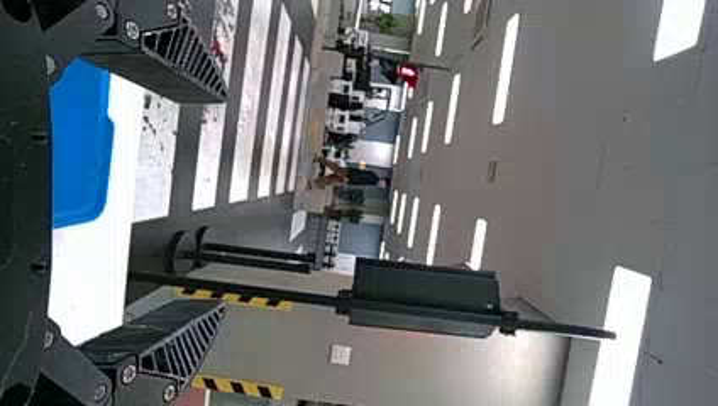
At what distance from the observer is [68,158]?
0.395 meters

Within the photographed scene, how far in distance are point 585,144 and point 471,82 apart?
125.21 inches

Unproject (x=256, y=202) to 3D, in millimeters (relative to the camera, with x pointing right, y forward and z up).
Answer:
(-1129, 4010, -13)

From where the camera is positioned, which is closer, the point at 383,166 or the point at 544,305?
the point at 544,305

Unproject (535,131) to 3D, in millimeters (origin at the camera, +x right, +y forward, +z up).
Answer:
(1561, 3238, 622)

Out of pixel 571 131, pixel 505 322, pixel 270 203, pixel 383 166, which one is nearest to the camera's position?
pixel 505 322

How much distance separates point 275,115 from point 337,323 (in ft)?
9.207

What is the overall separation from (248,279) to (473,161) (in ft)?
11.251

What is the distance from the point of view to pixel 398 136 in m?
10.577

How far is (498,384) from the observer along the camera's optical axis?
2372 millimetres

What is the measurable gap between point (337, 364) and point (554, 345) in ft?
4.635

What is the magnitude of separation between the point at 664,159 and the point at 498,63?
293.1 centimetres

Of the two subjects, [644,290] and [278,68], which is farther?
[278,68]

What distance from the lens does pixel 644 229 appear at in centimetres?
190.7

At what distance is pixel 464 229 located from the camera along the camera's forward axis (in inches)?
188.38

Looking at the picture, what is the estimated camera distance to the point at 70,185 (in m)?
0.396

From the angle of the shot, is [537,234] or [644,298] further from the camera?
[537,234]

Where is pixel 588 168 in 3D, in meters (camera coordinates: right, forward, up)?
(1.528, 2.434, 0.219)

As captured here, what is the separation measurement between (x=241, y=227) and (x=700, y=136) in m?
3.371

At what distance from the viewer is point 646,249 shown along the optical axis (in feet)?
6.168

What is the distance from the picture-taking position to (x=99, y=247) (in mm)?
526

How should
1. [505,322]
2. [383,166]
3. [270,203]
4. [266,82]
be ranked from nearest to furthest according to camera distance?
[505,322] → [266,82] → [270,203] → [383,166]

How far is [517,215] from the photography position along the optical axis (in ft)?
11.043
